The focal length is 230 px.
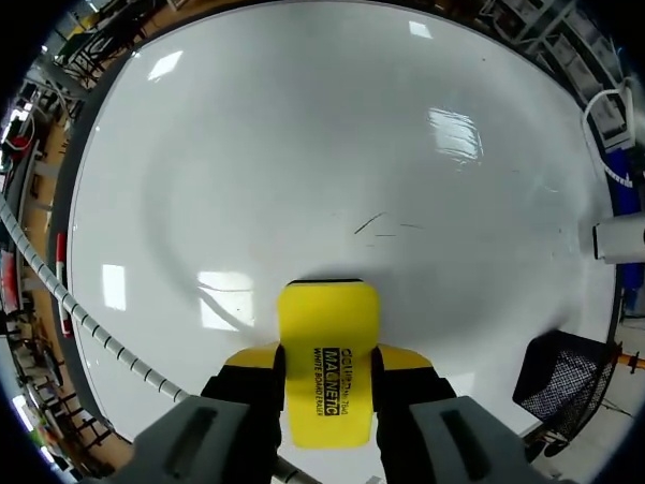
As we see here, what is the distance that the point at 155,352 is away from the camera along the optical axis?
0.133 metres

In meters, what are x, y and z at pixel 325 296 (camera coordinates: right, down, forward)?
(0.001, 0.024, 0.099)

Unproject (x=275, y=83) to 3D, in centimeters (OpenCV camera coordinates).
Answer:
(-4.0, -13.2, 15.1)

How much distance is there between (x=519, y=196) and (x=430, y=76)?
0.137 meters

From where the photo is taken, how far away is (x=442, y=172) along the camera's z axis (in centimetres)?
14.4

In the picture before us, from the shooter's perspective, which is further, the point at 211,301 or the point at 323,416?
the point at 211,301

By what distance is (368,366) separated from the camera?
0.308ft

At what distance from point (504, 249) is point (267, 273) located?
0.595 ft

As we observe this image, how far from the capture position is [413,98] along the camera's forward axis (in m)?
0.149

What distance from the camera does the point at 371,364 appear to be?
0.092 meters

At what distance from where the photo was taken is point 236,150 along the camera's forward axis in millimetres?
146

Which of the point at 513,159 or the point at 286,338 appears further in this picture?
the point at 513,159

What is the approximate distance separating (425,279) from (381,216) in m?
0.051

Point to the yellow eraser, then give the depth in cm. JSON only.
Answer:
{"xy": [328, 324], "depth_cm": 9.8}

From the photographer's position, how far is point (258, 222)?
14.1 cm

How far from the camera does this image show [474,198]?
14.2 cm

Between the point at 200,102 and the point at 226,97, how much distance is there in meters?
0.027

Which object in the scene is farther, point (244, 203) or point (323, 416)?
point (244, 203)
